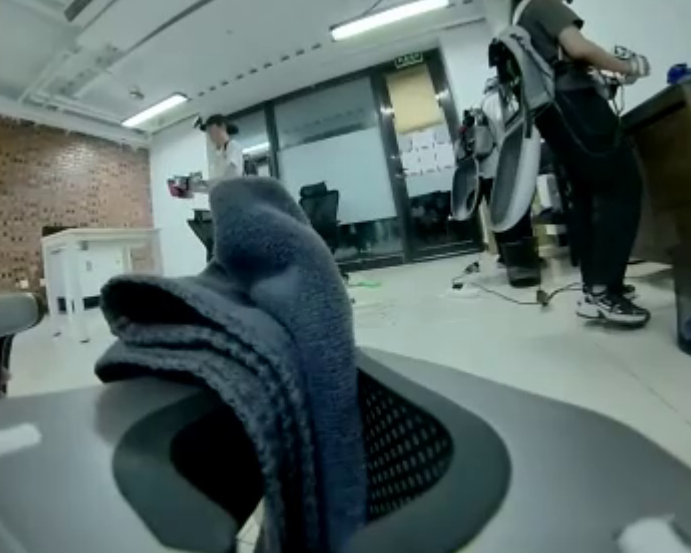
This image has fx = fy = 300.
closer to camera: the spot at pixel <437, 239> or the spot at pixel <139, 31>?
The spot at pixel <139, 31> is nearer.
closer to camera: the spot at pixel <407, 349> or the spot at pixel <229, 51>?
The spot at pixel <407, 349> is nearer.
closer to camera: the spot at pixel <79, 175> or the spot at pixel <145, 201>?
The spot at pixel <79, 175> is nearer.
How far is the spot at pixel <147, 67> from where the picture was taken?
That's 2.66 m.
